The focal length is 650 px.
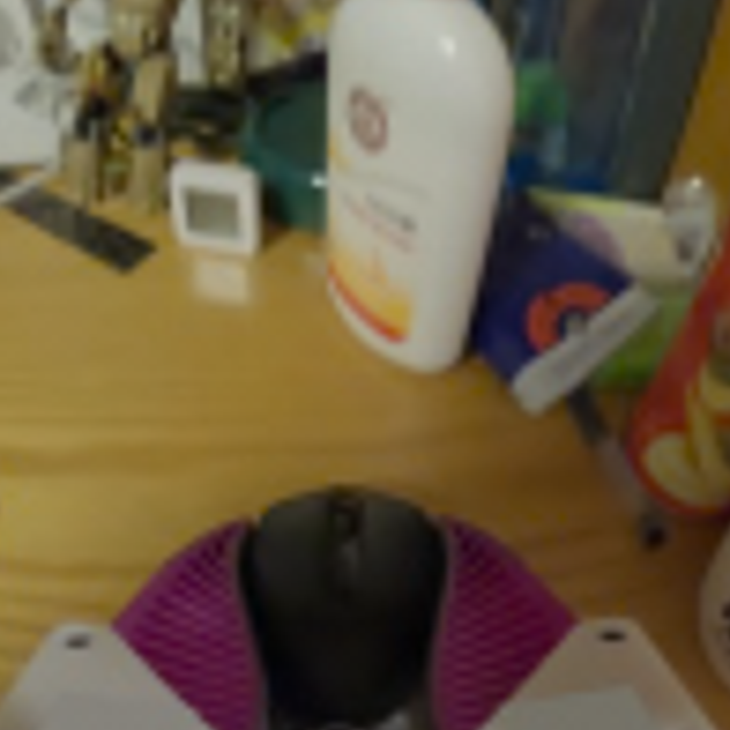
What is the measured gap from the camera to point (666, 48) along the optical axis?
0.269 meters

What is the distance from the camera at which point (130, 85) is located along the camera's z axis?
30.9 centimetres

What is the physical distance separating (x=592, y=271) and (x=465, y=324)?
2.64 inches

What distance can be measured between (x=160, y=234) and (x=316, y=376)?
0.406ft

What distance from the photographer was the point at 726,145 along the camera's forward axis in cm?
27.0

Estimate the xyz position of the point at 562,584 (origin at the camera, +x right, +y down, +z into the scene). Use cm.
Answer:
(6.9, 7.9, 21.4)

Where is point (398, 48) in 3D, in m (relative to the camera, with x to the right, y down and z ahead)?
(0.011, -0.093, 0.177)

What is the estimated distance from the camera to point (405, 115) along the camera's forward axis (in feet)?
0.621

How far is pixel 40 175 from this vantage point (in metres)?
0.343

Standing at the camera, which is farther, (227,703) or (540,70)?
(540,70)

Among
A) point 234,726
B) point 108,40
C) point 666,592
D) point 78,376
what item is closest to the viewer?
point 234,726

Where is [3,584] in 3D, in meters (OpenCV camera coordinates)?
(-0.125, 0.083, 0.196)

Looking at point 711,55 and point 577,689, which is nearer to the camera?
point 577,689

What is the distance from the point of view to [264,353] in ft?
0.901

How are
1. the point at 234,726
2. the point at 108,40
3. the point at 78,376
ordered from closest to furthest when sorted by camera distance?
the point at 234,726 → the point at 78,376 → the point at 108,40

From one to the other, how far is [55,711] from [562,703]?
0.078 metres

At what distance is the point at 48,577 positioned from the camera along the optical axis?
201 mm

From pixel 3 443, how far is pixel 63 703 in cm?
18.0

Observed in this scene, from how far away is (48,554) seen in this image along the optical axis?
20.7 centimetres

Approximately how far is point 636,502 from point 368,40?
191 millimetres

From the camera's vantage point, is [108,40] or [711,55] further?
[108,40]

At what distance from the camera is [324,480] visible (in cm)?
23.9

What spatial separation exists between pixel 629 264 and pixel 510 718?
26.0cm
